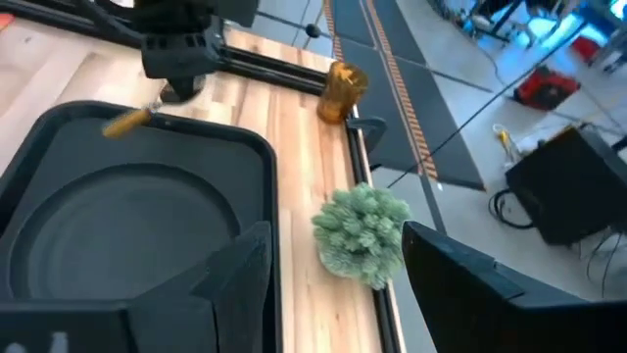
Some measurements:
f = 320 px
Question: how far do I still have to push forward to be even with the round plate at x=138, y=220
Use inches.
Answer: 11.3

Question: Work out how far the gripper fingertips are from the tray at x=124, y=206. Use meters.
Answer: 0.421

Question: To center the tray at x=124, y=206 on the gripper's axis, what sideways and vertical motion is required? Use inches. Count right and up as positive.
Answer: (-10.5, -5.2)

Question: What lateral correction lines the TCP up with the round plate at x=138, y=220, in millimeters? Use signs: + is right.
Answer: -245

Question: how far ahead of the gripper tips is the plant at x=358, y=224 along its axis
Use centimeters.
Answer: 27.5

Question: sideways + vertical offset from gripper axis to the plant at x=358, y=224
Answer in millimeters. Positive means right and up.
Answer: (+51, -146)

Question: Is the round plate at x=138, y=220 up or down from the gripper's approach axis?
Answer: down

